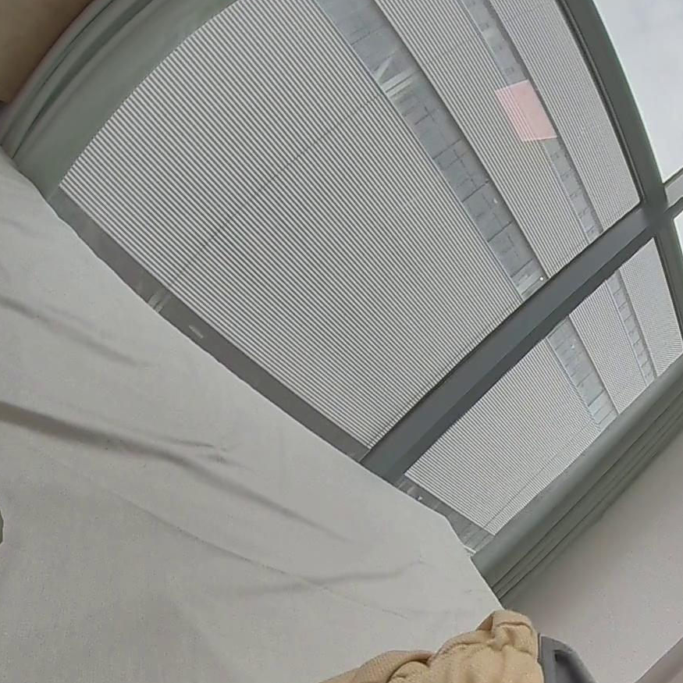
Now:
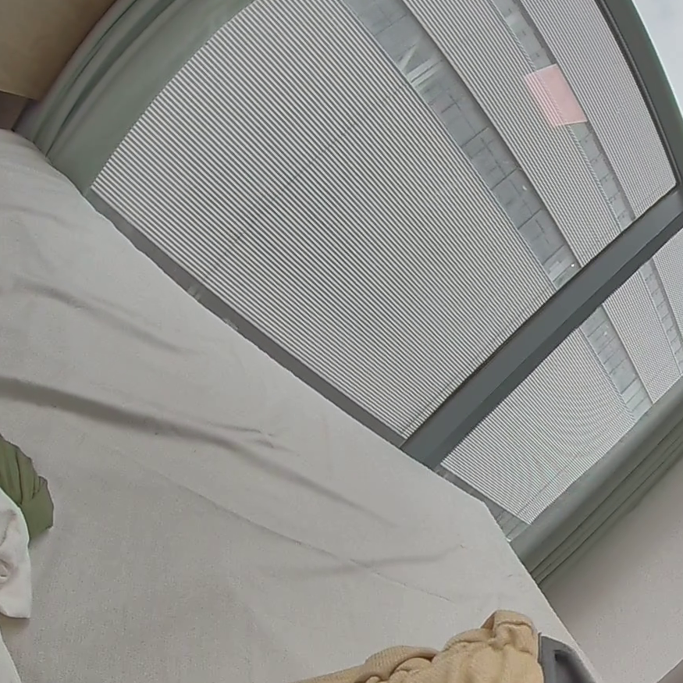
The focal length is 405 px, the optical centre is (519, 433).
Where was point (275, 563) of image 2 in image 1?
[224, 582]
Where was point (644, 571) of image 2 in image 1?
[607, 584]
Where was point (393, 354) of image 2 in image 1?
[353, 367]
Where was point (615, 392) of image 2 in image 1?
[582, 404]
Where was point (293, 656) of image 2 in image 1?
[240, 676]
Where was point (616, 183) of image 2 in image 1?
[585, 197]
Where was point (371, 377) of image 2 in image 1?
[330, 390]
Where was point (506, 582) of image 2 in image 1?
[466, 598]
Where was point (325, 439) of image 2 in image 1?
[280, 453]
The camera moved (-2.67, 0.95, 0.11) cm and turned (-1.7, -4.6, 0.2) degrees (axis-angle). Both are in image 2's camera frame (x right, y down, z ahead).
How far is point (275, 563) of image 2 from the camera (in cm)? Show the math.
In image 1: (224, 582)
Lens distortion: too large to triangulate
Depth by eye ≈ 46.1 cm
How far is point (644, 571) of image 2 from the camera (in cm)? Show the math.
In image 1: (607, 584)
Lens distortion: too large to triangulate
Depth by eye ≈ 191.3 cm
